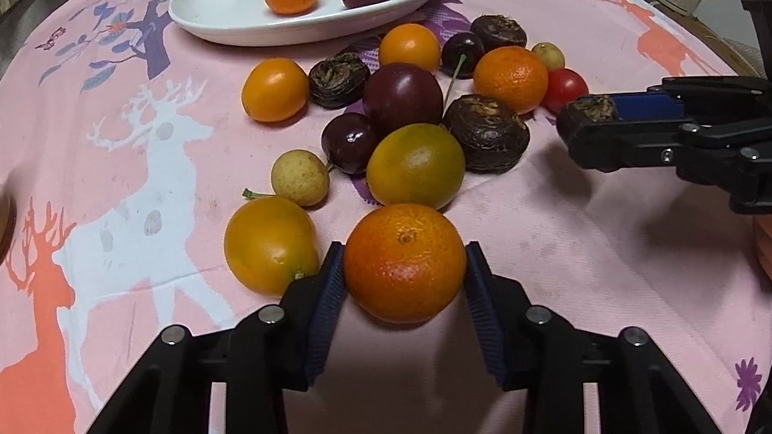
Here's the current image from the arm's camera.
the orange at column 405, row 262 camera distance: 10.1 cm
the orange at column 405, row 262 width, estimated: 4.1 cm
